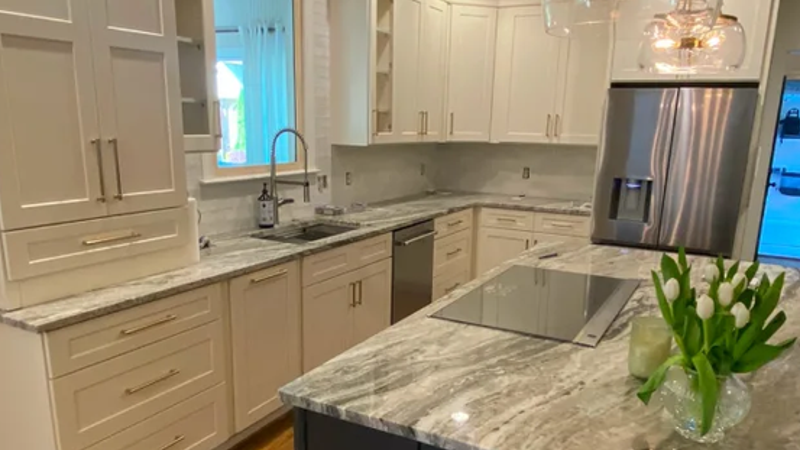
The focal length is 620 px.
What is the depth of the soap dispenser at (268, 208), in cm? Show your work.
Edges: (267, 182), (266, 229)
Real size ~ 25.7 cm
Size in the image = sqrt((267 - 266)**2 + (229 - 182)**2) = 47 px
Distance from the camera = focal length * real size / size in the image = 620 * 25.7 / 47 = 339.0 cm
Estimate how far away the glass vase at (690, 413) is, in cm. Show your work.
Edges: (660, 403), (751, 403)
Real size ~ 18.1 cm
Size in the image = 751 - 660 = 91 px
Distance from the camera = focal length * real size / size in the image = 620 * 18.1 / 91 = 123.3 cm
